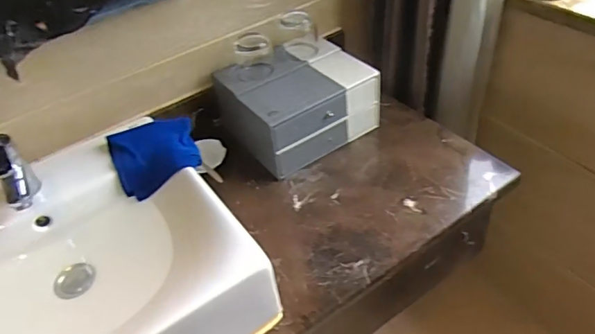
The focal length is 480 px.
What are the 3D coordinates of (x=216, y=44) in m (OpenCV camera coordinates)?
(-0.163, -0.248, 0.963)

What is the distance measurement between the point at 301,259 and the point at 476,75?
0.619 meters

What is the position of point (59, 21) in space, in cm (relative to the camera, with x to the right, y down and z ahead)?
(-36.8, -22.4, 73.9)

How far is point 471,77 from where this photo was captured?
1.076 metres

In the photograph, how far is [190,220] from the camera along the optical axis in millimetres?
710

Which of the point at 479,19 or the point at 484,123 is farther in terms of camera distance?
the point at 484,123

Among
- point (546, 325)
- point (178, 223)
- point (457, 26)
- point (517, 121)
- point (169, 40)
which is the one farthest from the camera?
point (546, 325)

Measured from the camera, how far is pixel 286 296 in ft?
2.333

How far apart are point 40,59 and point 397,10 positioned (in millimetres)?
729

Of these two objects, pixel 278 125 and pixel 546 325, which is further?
pixel 546 325

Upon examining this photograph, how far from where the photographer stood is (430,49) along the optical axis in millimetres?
1059

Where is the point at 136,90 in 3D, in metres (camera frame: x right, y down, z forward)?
(-0.316, -0.151, 0.940)

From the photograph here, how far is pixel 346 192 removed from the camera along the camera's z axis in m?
0.872

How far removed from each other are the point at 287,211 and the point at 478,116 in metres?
0.602

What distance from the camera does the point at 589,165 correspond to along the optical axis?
1037 millimetres

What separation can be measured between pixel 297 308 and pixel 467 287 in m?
0.789

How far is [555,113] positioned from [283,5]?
0.641 metres

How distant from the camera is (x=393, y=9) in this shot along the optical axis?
1.081m

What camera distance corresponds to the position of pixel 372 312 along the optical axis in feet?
2.957

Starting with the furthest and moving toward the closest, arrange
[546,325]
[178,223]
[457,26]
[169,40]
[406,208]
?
[546,325] > [457,26] > [169,40] > [406,208] > [178,223]

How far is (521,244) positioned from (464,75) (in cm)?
53.3

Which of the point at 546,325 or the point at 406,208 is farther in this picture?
the point at 546,325

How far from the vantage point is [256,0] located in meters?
0.997
